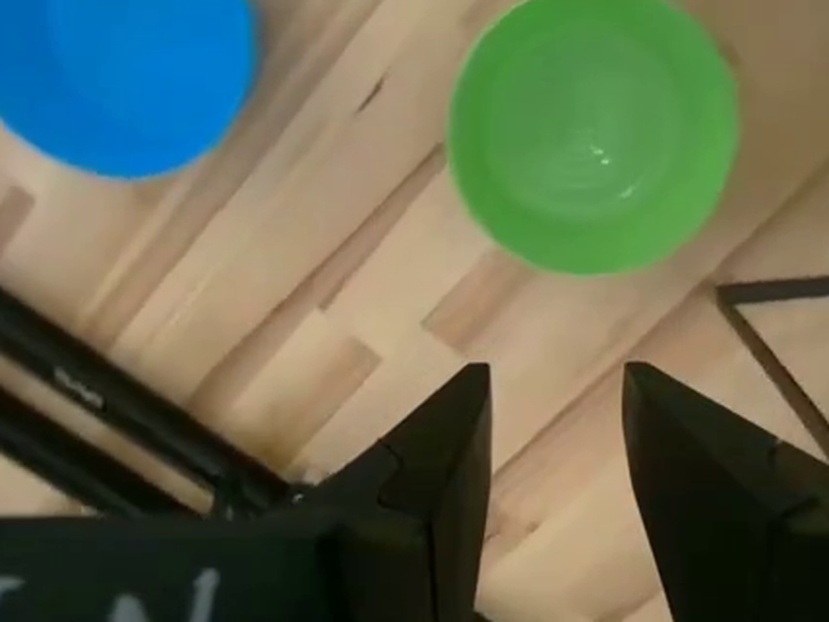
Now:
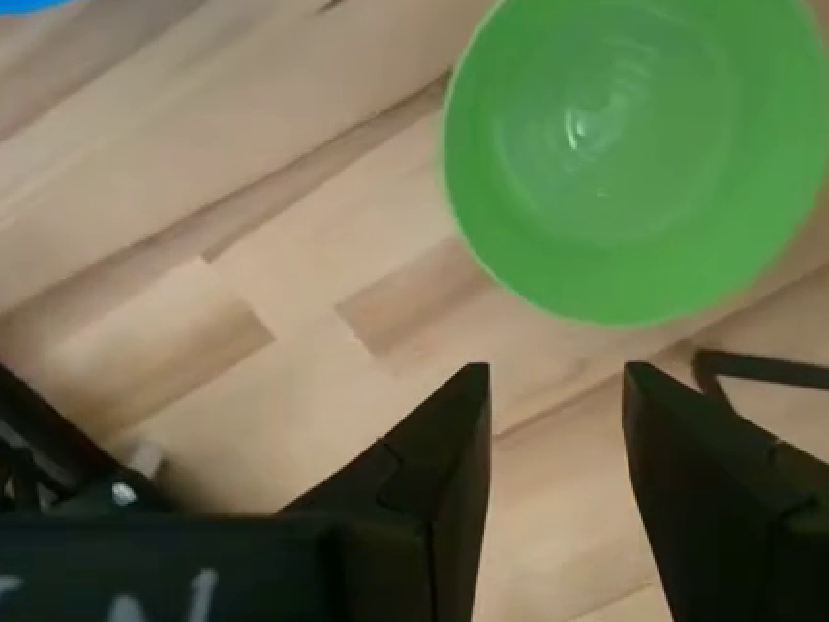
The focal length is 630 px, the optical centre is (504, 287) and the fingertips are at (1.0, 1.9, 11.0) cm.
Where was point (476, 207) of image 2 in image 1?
[500, 219]
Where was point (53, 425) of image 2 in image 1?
[245, 463]
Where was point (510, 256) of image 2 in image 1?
[536, 246]
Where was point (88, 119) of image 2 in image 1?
[225, 232]
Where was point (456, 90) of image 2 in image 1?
[452, 137]
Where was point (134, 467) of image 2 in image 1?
[305, 486]
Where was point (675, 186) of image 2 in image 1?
[644, 160]
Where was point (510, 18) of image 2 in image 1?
[476, 76]
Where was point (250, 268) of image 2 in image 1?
[353, 308]
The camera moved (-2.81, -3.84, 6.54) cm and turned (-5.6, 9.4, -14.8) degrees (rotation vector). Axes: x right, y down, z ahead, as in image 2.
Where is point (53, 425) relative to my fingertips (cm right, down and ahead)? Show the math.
In image 1: (245, 463)
Lens distortion: small
With the camera's turn undone = (245, 463) rotated by (5.6, -9.4, 14.8) degrees = (89, 321)
Shift in y = 321 - 425 = -104 px
Pixels from centre = 321 - 287 = 34 px
Depth = (focal length · move down - pixels from centre · move ahead) / shift = (630 · (-3.84) - 34 · 6.54) / (-104) = (-2419.2 - 222.36) / (-104) = -2641.56 / (-104) = 25.4 cm
Right of the camera ≈ -18.5 cm
Down from the camera ≈ 5.6 cm
From the fingertips = (right, down, depth) - fingertips = (-18.5, 5.6, 25.4) - (1.0, 1.9, 11.0) = (-19.5, 3.7, 14.4) cm
Between the fingers? no
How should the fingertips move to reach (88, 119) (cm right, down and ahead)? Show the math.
In image 1: (225, 232)
Lens distortion: small
With the camera's turn undone = (225, 232) rotated by (5.6, -9.4, 14.8) degrees = (120, 70)
Shift in y = 70 - 119 = -49 px
Pixels from centre = 70 - 287 = -217 px
Depth = (focal length · move down - pixels from centre · move ahead) / shift = (630 · (-3.84) - (-217) · 6.54) / (-49) = (-2419.2 - (-1419.18)) / (-49) = -1000.02 / (-49) = 20.4 cm
Right of the camera ≈ -13.7 cm
Down from the camera ≈ -5.5 cm
From the fingertips = (right, down, depth) - fingertips = (-13.7, -5.5, 20.4) - (1.0, 1.9, 11.0) = (-14.7, -7.4, 9.4) cm
Between the fingers? no
